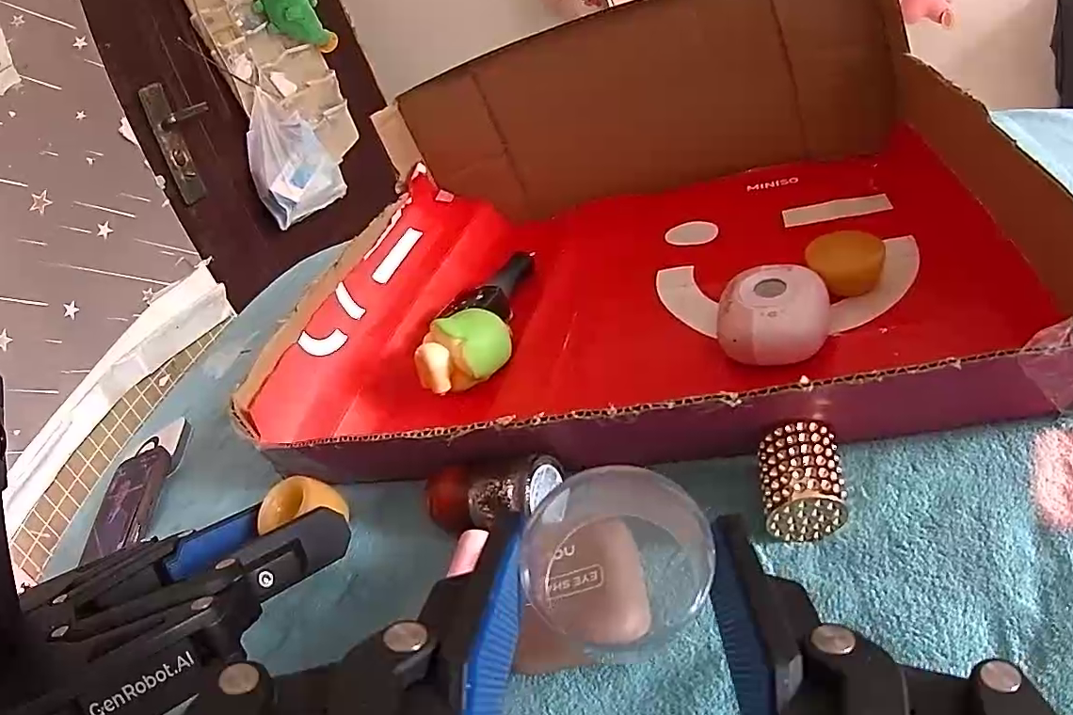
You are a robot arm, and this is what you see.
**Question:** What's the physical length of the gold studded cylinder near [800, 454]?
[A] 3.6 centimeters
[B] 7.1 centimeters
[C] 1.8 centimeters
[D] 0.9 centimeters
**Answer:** A

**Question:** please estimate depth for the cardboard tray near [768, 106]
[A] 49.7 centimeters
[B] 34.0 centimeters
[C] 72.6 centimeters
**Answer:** B

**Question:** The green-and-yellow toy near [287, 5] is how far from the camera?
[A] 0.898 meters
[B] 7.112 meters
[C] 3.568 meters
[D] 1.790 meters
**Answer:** A

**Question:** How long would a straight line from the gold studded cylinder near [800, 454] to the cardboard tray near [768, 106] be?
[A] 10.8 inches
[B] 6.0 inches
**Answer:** A

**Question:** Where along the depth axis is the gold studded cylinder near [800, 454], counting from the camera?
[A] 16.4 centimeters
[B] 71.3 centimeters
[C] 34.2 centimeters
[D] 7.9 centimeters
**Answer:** A

